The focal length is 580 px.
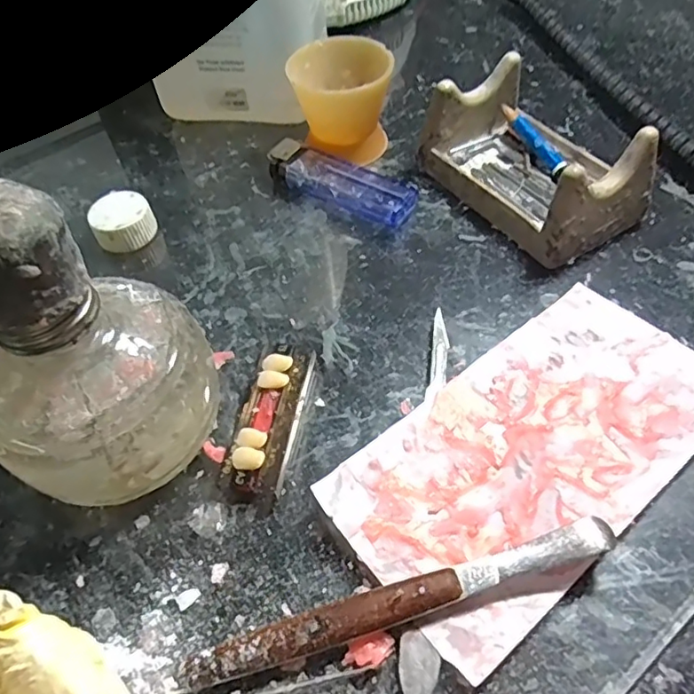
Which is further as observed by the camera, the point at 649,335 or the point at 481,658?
the point at 649,335

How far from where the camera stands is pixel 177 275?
10.50 inches

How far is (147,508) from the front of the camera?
0.200 m

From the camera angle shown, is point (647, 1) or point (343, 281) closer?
point (343, 281)

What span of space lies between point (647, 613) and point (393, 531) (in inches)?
3.10

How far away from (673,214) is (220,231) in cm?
21.5

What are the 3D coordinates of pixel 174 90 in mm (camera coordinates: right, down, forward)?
(-96, -143, 320)

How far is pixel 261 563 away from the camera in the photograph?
187mm

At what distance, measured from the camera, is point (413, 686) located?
0.161 meters

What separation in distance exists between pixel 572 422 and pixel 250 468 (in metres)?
0.116

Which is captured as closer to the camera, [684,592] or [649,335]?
[684,592]

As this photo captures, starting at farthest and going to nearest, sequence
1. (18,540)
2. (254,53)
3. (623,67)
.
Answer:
(623,67)
(254,53)
(18,540)

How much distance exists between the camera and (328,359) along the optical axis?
23.3cm

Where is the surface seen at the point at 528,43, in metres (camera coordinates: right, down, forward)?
(0.116, -0.195, 0.369)

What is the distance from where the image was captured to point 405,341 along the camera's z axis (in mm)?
239

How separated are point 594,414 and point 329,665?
0.405ft

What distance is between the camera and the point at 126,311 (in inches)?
7.39

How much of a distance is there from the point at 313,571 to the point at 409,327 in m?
0.106

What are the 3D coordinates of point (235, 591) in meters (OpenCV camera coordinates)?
(-0.035, 0.077, 0.182)

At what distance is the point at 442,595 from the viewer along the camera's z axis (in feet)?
0.549

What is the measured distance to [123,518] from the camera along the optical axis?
198mm

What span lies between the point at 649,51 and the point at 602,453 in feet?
0.952

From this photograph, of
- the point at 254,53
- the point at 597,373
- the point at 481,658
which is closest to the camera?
the point at 481,658
